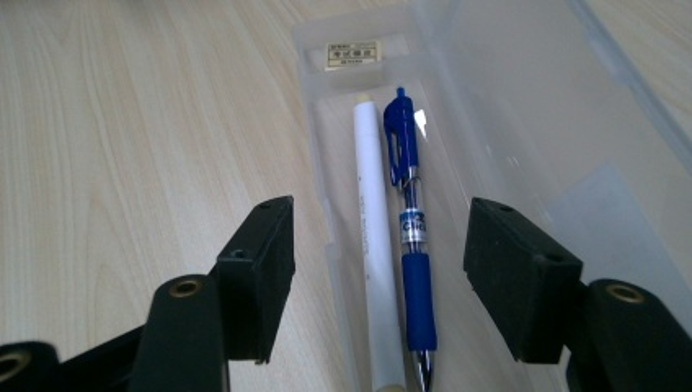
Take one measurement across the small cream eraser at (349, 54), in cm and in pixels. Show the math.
Actual span ≈ 3.0 cm
Opposite edges: (327, 57), (379, 52)
Span in pixels = √((379 − 327)² + (57 − 52)²) = 52 px
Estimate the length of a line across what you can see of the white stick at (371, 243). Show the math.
Actual span ≈ 1.2 cm
Opposite edges: (362, 245), (388, 242)
Span in pixels = √((388 − 362)² + (245 − 242)²) = 26 px
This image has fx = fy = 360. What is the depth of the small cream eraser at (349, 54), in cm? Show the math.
Distance = focal length × actual span / span in pixels = 360 × 3.0 / 52 = 20.8 cm
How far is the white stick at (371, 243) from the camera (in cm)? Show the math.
Distance = focal length × actual span / span in pixels = 360 × 1.2 / 26 = 16.6 cm
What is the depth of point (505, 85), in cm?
16.3
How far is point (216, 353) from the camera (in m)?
0.052
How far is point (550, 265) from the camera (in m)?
0.067
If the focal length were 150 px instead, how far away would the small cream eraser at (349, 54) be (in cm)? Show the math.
Distance = focal length × actual span / span in pixels = 150 × 3.0 / 52 = 8.7 cm
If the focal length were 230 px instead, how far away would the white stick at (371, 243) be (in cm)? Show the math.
Distance = focal length × actual span / span in pixels = 230 × 1.2 / 26 = 10.6 cm
